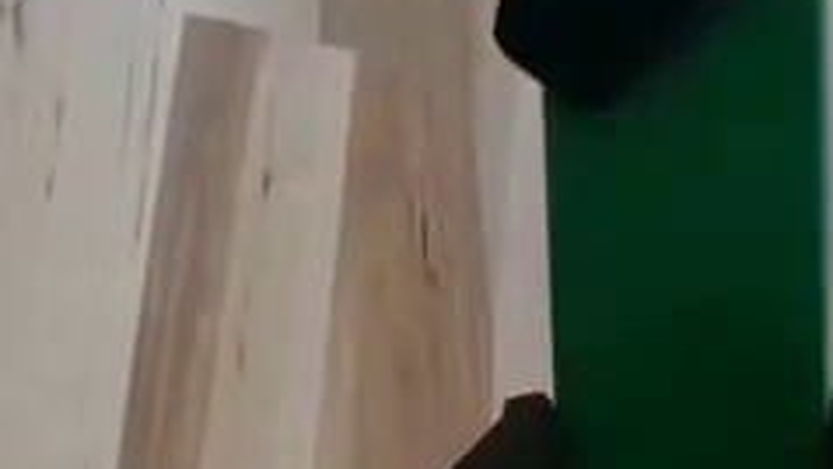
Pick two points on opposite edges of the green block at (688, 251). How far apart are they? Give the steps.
Physical size ~ 2.5 cm
Endpoints: (552, 253), (828, 250)
Size in pixels = sqrt((828 - 552)**2 + (253 - 250)**2) = 276 px
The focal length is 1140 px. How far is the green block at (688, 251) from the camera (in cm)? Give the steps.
Distance = focal length * physical size / size in pixels = 1140 * 2.5 / 276 = 10.3 cm
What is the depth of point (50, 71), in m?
0.271
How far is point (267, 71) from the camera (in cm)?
29.3
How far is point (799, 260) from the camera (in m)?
0.102
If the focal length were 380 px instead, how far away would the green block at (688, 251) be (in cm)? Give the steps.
Distance = focal length * physical size / size in pixels = 380 * 2.5 / 276 = 3.4 cm
